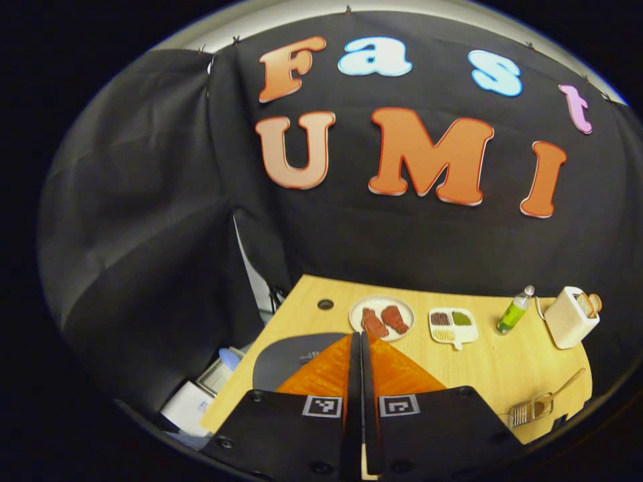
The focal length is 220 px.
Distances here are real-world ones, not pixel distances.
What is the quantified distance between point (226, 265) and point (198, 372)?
808 mm

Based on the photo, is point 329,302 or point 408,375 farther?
point 329,302

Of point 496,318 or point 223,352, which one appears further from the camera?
point 223,352

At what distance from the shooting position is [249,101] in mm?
645

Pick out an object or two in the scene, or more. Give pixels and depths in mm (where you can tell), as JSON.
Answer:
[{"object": "small divided dish", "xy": [452, 325], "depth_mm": 503}, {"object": "chopstick holder", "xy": [526, 412]}, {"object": "worktop", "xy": [495, 365], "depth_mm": 322}, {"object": "green bottle", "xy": [515, 311], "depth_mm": 385}, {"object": "wooden spoon", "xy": [564, 388]}, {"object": "white toaster", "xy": [568, 316]}]

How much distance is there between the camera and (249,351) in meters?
0.53

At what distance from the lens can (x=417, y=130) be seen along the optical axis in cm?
46.5

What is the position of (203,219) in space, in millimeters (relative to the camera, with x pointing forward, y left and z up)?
(803, 501, 103)

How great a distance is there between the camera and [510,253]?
506 millimetres

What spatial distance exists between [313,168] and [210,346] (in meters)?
1.16

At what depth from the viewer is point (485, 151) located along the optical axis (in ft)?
1.35

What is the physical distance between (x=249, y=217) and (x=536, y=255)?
1224mm

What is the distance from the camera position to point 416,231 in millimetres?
618

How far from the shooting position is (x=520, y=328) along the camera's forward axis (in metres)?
0.42

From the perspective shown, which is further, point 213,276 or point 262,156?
point 213,276

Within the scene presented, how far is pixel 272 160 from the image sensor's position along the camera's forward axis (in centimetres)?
74.9

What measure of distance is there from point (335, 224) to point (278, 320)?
415mm

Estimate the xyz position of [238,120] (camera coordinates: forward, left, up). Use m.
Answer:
(0.724, 0.370, 0.566)
